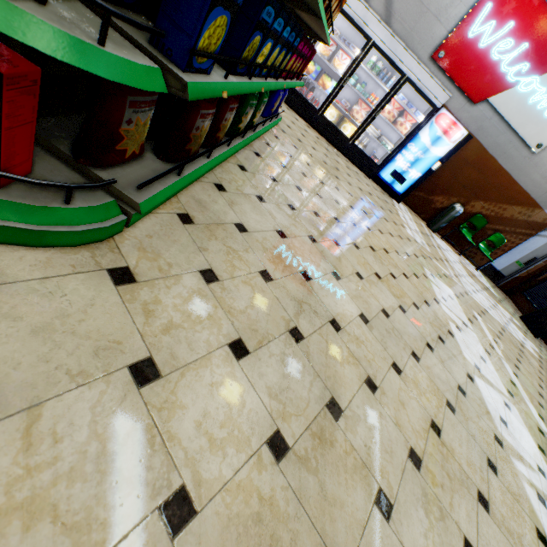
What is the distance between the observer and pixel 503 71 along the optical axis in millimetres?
6199

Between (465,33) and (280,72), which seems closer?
(280,72)

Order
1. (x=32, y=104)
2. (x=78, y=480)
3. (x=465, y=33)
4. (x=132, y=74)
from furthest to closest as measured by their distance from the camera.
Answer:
1. (x=465, y=33)
2. (x=32, y=104)
3. (x=132, y=74)
4. (x=78, y=480)

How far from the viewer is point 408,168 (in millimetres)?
6930

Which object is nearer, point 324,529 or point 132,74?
point 132,74

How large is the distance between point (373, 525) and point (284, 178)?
3.06m

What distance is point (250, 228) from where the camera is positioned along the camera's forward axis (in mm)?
2096

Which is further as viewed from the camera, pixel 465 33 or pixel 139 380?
pixel 465 33

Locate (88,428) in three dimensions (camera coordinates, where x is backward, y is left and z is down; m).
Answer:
(-0.82, 0.56, 0.47)

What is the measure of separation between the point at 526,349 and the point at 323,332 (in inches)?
248

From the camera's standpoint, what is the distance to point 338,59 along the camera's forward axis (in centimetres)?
609

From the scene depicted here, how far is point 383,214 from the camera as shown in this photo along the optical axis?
214 inches

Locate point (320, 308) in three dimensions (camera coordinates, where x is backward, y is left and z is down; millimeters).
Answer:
(-1991, -345, 252)

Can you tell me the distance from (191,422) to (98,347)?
0.43 meters

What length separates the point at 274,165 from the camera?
3348mm

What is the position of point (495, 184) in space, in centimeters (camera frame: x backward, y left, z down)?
(-754, -611, -246)

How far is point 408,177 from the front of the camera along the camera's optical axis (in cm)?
705

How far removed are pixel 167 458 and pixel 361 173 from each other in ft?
24.4

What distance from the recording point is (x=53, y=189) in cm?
109

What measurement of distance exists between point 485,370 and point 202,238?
145 inches

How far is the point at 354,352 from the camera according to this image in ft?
6.22

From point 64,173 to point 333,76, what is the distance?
7430mm

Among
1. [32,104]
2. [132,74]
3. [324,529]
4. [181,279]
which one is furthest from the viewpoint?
[181,279]
